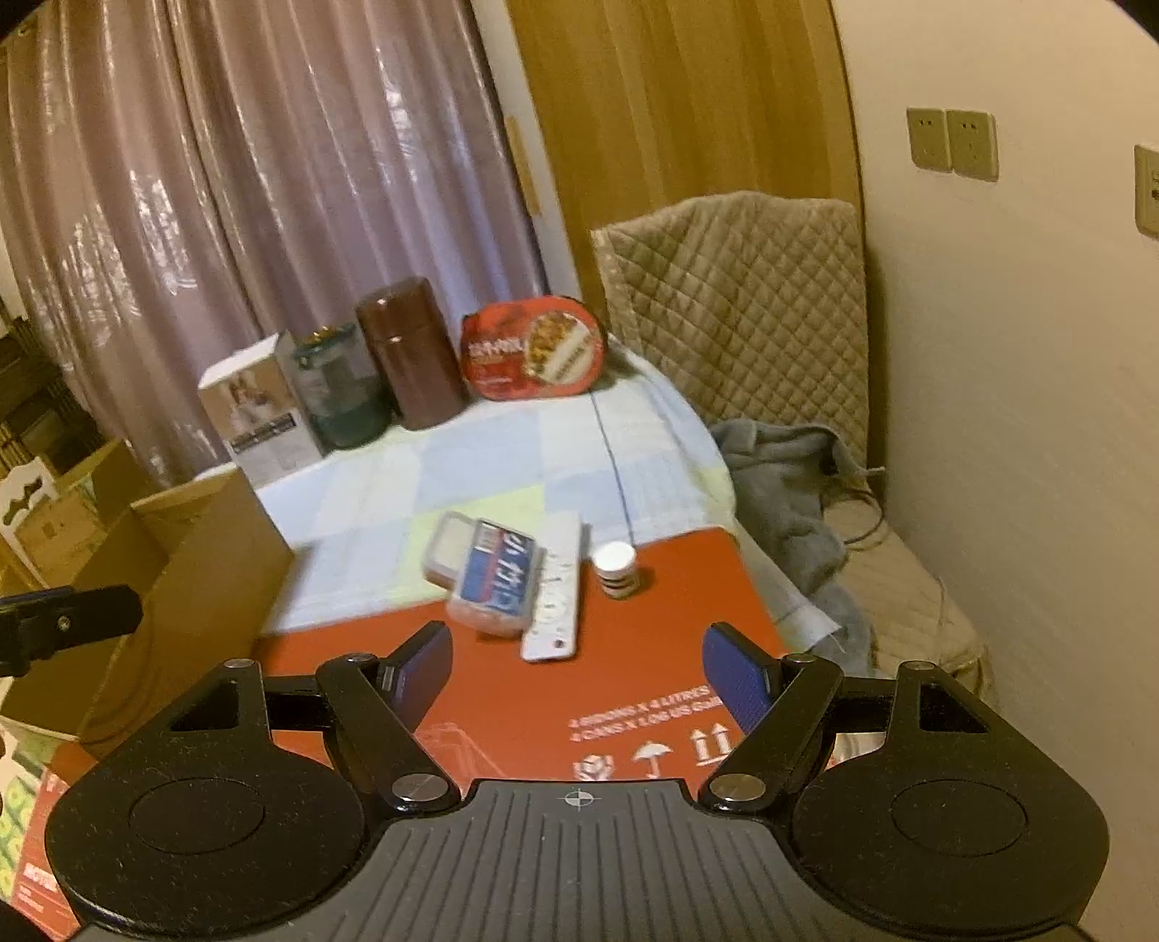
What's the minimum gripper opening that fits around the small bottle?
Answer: 0.03 m
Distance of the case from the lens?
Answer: 0.40 m
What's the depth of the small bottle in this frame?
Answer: 0.40 m
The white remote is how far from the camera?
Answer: 0.41 m
